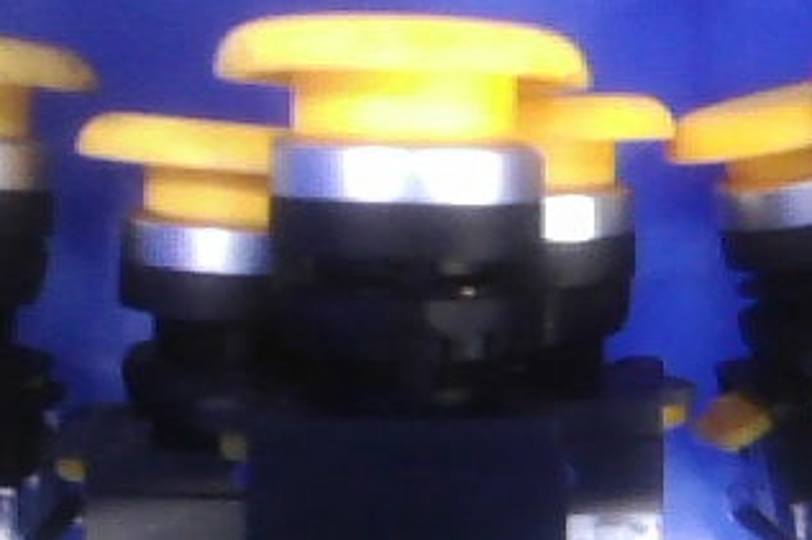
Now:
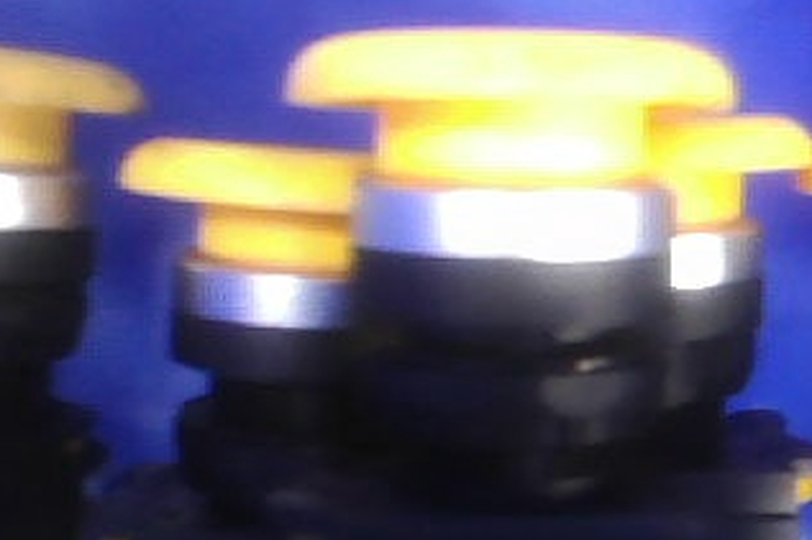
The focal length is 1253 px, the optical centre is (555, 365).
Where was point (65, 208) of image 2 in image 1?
[27, 172]
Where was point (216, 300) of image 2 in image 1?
[159, 250]
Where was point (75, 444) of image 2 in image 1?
[36, 381]
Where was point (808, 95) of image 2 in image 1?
[683, 82]
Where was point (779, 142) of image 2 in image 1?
[645, 116]
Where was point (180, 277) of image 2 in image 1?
[128, 232]
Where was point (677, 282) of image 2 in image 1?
[552, 235]
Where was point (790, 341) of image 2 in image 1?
[668, 297]
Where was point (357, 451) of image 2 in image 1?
[280, 377]
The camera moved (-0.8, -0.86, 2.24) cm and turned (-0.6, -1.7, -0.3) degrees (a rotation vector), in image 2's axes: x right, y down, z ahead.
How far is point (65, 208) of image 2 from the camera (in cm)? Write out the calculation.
Match in image 1: (27, 172)
Lens distortion: small
Without the rotation = (27, 172) rotated by (0.6, 1.7, 0.3) degrees = (70, 158)
Shift in y = 158 − 208 = -50 px
Pixels from centre = 158 − 365 = -207 px
Depth = (focal length × move down − pixels from centre × move ahead) ÷ shift = (1253 × (-0.86) − (-207) × 2.24) ÷ (-50) = (-1077.58 − (-463.68)) ÷ (-50) = -613.9 ÷ (-50) = 12.3 cm
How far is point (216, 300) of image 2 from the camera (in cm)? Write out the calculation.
Match in image 1: (159, 250)
Lens distortion: small
Without the rotation = (159, 250) rotated by (0.6, 1.7, 0.3) degrees = (200, 236)
Shift in y = 236 − 300 = -64 px
Pixels from centre = 236 − 365 = -129 px
Depth = (focal length × move down − pixels from centre × move ahead) ÷ shift = (1253 × (-0.86) − (-129) × 2.24) ÷ (-64) = (-1077.58 − (-288.96)) ÷ (-64) = -788.62 ÷ (-64) = 12.3 cm
